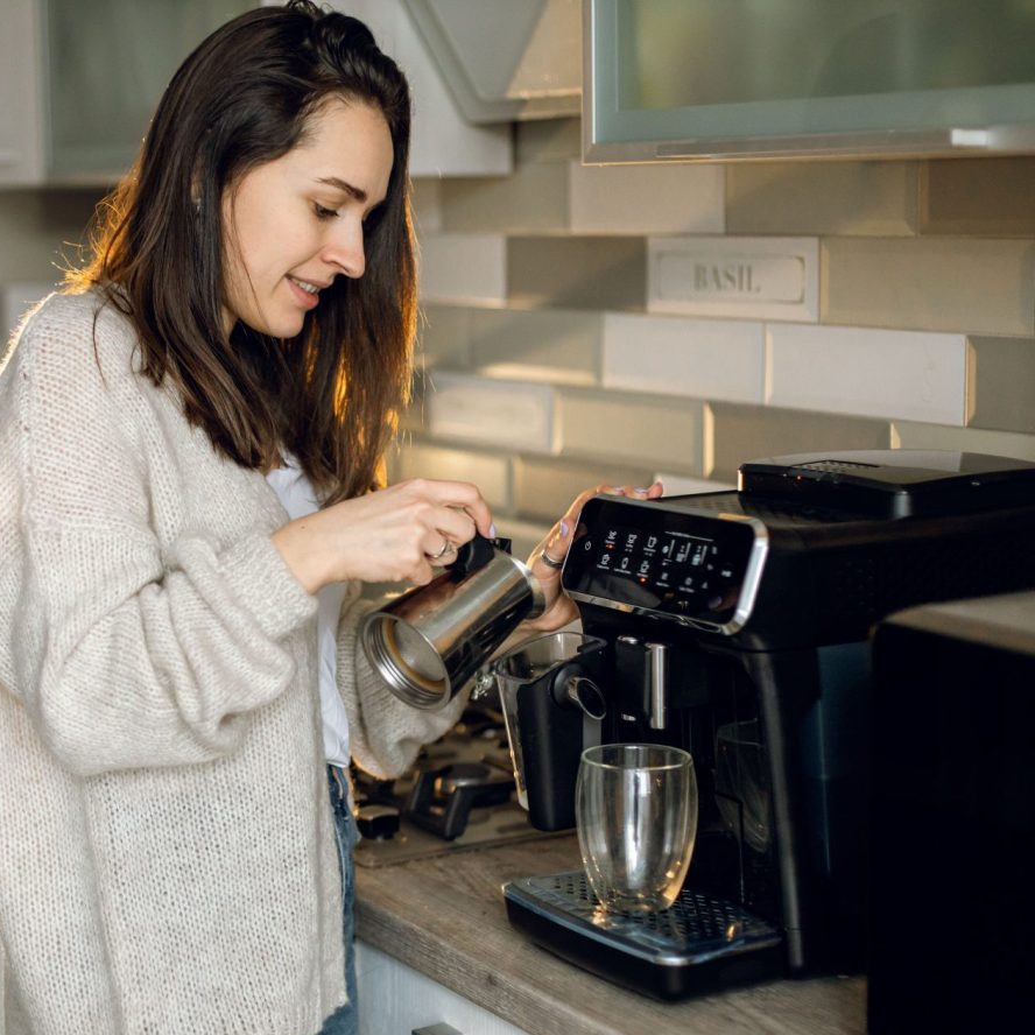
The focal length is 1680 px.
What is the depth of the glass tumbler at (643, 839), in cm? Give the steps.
Endpoints: (634, 743), (634, 915)
True size ≈ 12.7 cm
Size in pixels = 915 − 743 = 172 px
Depth = focal length × true size ÷ size in pixels = 1680 × 12.7 ÷ 172 = 124.0 cm
